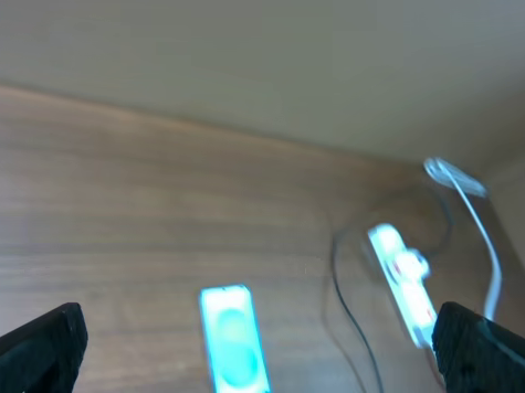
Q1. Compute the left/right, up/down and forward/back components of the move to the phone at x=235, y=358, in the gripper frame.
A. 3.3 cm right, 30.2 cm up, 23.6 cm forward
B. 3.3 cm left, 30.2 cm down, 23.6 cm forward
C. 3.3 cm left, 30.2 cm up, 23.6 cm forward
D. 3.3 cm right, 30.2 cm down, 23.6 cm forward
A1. B

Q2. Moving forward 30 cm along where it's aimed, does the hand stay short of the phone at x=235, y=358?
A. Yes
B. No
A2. B

